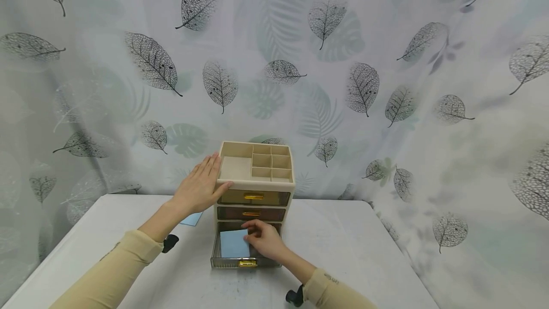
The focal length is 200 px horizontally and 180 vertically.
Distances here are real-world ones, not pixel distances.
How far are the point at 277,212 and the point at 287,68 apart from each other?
0.45 meters

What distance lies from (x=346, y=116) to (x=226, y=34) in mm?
434

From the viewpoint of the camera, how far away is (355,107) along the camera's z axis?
620 mm

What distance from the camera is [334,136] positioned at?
27.59 inches

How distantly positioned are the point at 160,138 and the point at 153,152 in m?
0.07

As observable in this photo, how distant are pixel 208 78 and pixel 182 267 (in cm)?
56.3

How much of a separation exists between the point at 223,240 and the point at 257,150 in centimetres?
31.4

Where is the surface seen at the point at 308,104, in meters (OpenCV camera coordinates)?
(0.110, -0.171, 0.629)

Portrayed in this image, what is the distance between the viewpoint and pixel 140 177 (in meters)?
0.71

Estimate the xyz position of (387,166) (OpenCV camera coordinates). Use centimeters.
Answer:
(42.4, 4.9, 74.8)

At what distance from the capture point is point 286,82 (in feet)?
1.90

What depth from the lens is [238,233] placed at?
62.6cm

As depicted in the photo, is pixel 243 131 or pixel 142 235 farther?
pixel 243 131

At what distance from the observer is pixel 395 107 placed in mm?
661

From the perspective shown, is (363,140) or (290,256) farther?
(363,140)

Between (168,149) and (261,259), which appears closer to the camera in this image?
(261,259)

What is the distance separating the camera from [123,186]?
0.71 metres

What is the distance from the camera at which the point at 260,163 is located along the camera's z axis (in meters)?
0.56

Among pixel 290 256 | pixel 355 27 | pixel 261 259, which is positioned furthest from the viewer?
pixel 261 259

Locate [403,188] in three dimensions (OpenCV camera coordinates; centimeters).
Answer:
(41.7, 12.1, 64.9)

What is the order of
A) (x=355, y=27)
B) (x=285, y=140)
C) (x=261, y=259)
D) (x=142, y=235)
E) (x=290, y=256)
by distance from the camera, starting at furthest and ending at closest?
(x=285, y=140)
(x=261, y=259)
(x=355, y=27)
(x=290, y=256)
(x=142, y=235)

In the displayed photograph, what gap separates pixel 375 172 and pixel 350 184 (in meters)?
0.12

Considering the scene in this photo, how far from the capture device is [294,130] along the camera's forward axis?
67.7cm
